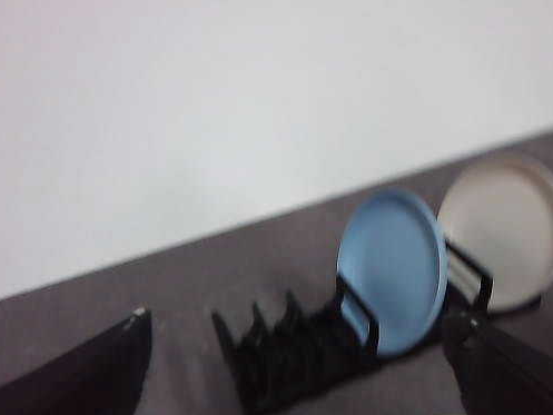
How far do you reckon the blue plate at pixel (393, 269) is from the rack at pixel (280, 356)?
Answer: 17.5 centimetres
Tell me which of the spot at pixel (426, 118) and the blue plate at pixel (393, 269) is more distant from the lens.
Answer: the spot at pixel (426, 118)
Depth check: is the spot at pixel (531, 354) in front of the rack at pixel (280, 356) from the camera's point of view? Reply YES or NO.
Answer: YES
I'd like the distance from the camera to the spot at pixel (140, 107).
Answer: 78.6 centimetres
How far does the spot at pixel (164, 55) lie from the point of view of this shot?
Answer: 76.4 centimetres
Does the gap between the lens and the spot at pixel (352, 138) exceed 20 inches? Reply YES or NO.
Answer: YES
